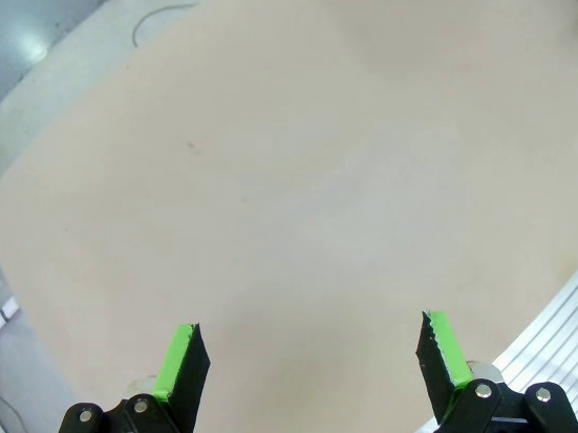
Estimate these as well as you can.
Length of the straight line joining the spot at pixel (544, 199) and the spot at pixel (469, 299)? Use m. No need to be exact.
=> 0.17 m
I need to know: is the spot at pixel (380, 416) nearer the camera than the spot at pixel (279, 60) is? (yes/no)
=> yes
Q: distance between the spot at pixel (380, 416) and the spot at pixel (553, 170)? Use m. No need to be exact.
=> 0.39 m
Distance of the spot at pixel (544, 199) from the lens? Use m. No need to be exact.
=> 0.42 m
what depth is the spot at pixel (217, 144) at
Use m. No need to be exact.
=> 0.44 m
